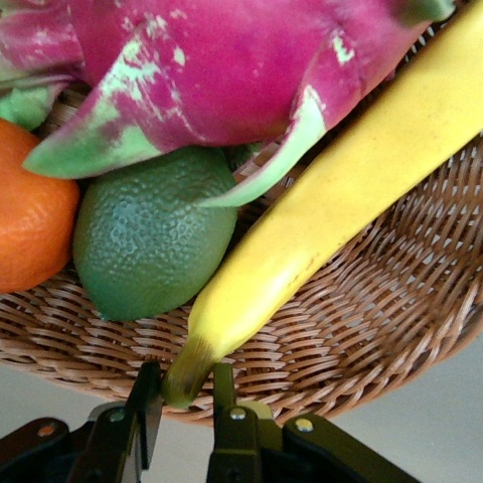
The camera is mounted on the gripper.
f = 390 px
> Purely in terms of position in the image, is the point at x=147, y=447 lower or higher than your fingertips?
Lower
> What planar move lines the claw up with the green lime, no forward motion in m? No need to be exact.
Left by 0.01 m and up by 0.06 m
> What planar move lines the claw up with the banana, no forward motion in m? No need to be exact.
Right by 0.09 m and up by 0.12 m
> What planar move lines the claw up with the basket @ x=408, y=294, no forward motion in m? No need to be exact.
Right by 0.10 m and up by 0.03 m
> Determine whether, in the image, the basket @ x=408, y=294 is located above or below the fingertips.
Above
